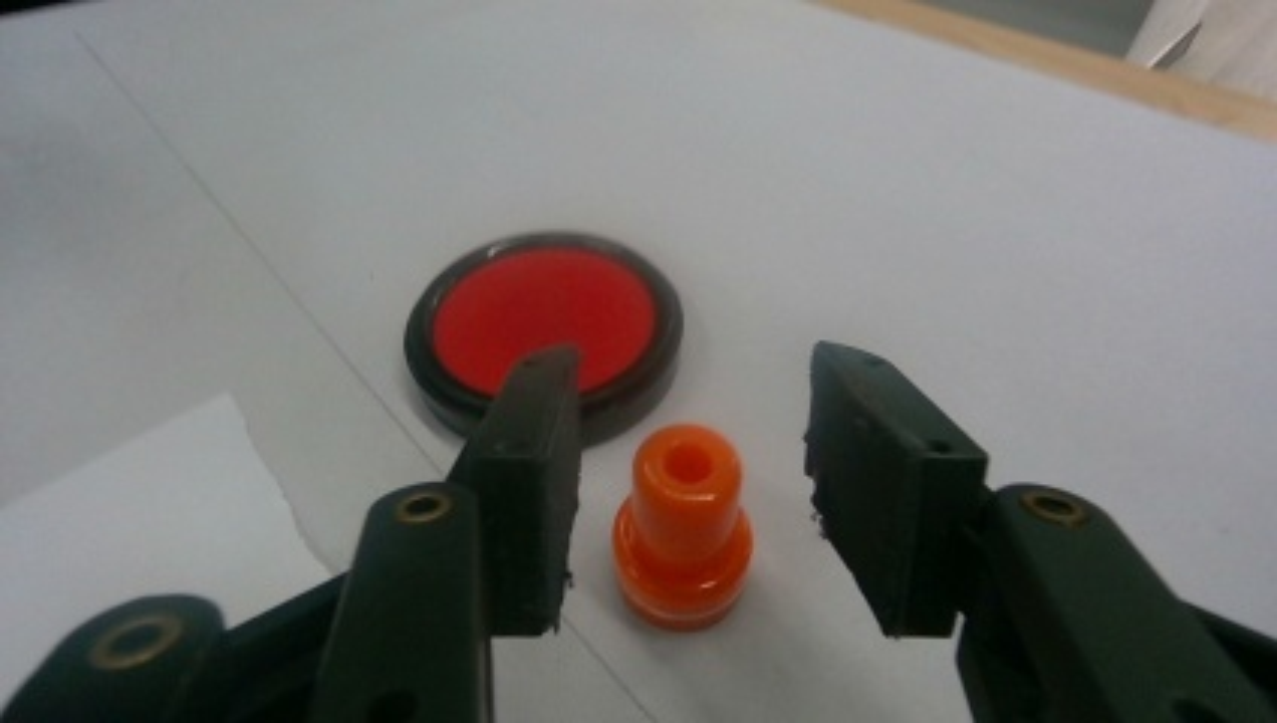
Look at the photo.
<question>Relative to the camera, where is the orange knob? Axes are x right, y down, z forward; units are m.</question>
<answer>[0.007, 0.028, 0.106]</answer>
